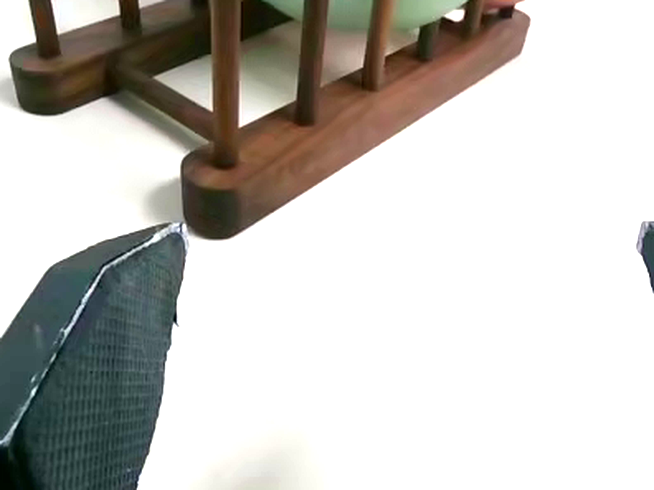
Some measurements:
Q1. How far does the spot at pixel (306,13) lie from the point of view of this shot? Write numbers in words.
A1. twenty-one centimetres

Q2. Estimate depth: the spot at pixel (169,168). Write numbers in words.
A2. twenty-three centimetres

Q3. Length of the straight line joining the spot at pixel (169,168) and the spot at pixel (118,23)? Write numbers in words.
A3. nine centimetres

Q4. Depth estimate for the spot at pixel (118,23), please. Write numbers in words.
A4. twenty-eight centimetres

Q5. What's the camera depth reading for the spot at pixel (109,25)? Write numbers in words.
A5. twenty-seven centimetres

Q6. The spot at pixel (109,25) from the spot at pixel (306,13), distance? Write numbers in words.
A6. eleven centimetres

